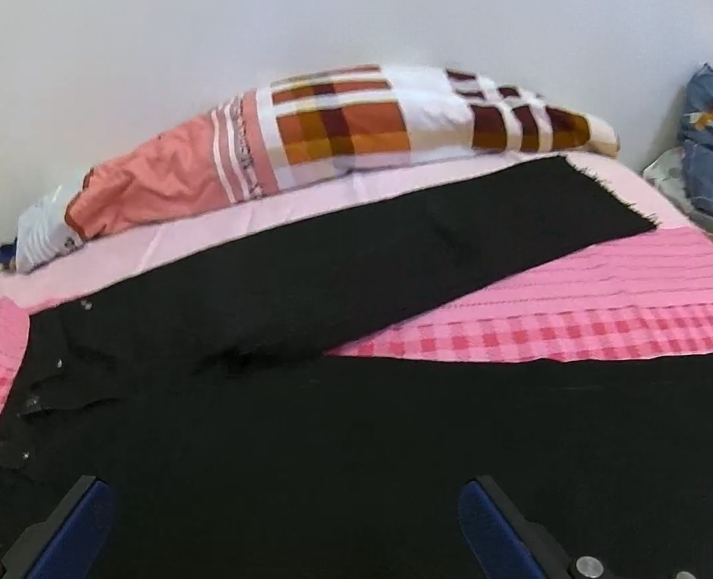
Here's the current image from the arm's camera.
From this vantage point, how far off is the bed near (589, 326) in meters?
Looks like 0.299 m.
From this vantage point, how far off is pixel (254, 115) in meters?
Looks like 0.505 m.
From this vantage point, how far off is pixel (116, 85) in meters?
Looks like 0.534 m.
From this vantage point, how far off is pixel (71, 407) in meters?
Looks like 0.273 m.
